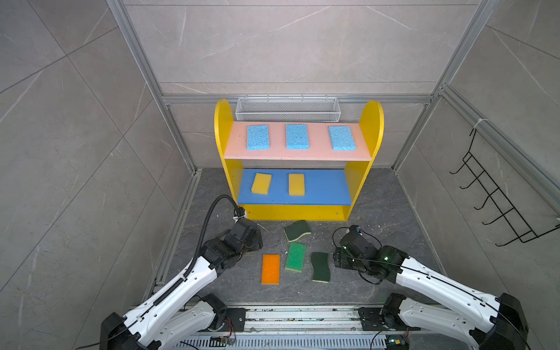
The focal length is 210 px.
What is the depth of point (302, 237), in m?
0.952
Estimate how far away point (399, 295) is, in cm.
67.4
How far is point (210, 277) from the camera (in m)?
0.496
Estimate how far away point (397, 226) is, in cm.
99.4
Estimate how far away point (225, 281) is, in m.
0.840
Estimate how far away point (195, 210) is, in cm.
105.3
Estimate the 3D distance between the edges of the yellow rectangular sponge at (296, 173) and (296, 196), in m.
0.112
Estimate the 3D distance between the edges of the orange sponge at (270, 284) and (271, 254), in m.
0.112
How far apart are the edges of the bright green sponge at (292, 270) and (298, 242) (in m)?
0.115
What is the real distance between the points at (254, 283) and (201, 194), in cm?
54.2
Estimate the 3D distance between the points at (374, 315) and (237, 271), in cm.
53.4
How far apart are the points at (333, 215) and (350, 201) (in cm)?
14.2
